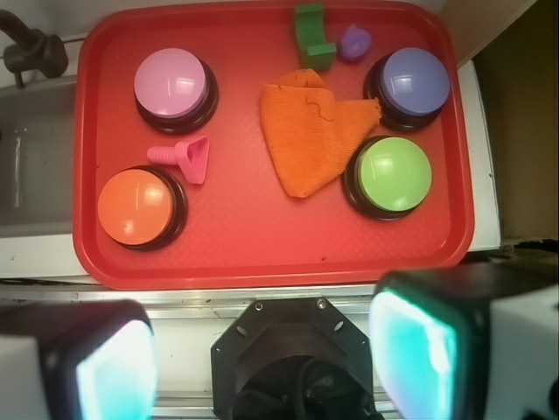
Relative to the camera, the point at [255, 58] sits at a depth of 31.1 centimetres.
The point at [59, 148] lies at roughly 30.7 centimetres from the camera.
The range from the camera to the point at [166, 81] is 27.7 centimetres.
